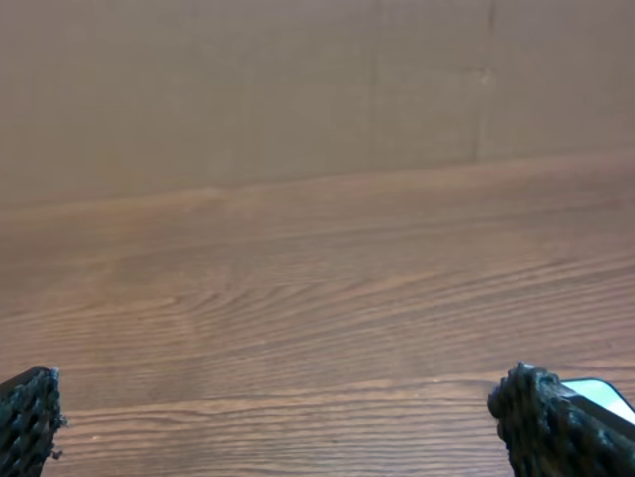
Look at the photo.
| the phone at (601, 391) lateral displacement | right: 209 mm |
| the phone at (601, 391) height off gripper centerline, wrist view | down: 129 mm |
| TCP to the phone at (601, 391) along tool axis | 126 mm |
